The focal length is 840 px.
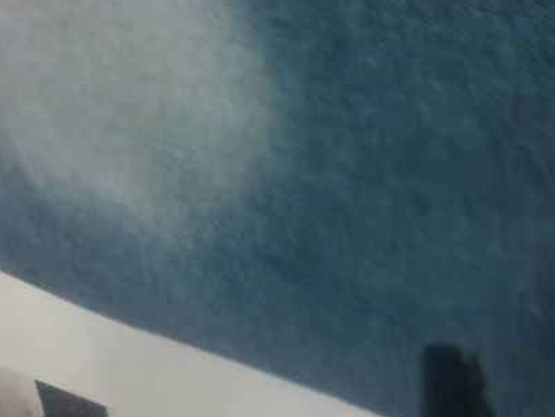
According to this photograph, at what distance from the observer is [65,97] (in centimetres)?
20.8

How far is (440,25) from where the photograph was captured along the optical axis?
0.428 ft

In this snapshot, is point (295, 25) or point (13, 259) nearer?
point (295, 25)

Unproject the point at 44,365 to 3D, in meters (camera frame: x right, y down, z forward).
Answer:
(-0.080, 0.054, 0.298)

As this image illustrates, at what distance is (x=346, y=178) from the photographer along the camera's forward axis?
0.158 meters

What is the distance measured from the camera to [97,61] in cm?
19.4

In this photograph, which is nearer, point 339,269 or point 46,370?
point 339,269

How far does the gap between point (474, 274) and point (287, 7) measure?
5.8 cm

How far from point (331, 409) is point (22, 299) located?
13.1cm

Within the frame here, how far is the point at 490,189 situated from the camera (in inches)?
5.37

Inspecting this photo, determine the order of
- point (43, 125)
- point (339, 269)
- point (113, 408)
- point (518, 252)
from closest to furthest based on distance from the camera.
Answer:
point (518, 252), point (339, 269), point (43, 125), point (113, 408)

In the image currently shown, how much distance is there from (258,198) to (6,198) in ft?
0.335

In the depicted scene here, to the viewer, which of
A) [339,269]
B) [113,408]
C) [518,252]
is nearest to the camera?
[518,252]

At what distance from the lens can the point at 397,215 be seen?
15.3 centimetres

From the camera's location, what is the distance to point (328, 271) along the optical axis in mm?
172

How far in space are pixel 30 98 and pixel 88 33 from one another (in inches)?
1.39

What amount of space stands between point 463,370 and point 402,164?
46 millimetres

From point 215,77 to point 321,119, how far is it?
2.8 centimetres

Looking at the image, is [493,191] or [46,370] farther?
[46,370]

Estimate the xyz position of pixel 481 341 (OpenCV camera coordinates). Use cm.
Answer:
(3.6, 2.4, 14.9)

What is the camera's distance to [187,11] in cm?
16.8

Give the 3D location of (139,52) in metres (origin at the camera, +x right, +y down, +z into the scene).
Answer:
(-0.030, -0.034, 0.183)

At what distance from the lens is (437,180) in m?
0.144
